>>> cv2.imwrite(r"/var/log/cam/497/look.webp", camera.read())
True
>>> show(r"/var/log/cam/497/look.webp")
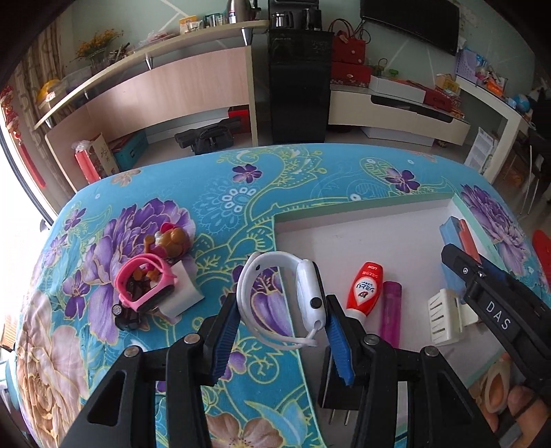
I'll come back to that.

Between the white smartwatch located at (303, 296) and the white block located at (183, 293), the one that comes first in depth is the white smartwatch.
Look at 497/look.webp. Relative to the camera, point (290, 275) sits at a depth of 20.7 centimeters.
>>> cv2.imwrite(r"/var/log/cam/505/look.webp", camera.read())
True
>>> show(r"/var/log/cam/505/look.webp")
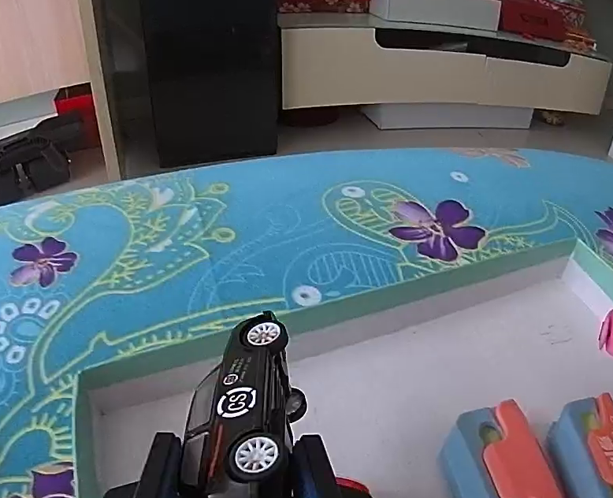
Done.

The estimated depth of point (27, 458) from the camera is 16.9 centimeters.
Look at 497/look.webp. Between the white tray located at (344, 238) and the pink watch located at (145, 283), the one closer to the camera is the pink watch.
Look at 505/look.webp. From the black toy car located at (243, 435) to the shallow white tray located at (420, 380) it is 13.4 centimeters.
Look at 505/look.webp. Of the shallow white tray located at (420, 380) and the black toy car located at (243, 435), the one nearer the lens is the black toy car.
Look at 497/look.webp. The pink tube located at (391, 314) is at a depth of 16.8 centimeters.
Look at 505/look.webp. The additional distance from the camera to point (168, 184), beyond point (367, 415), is 12.8 centimeters.
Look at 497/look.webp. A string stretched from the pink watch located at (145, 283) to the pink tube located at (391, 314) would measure 24.4 centimeters.
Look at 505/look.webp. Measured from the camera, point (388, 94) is 134.2 centimeters away.
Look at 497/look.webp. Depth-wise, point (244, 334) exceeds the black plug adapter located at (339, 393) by 5.8 centimeters.
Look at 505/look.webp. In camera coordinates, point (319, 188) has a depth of 33.1 centimeters.
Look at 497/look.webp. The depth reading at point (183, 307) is 18.0 centimeters.
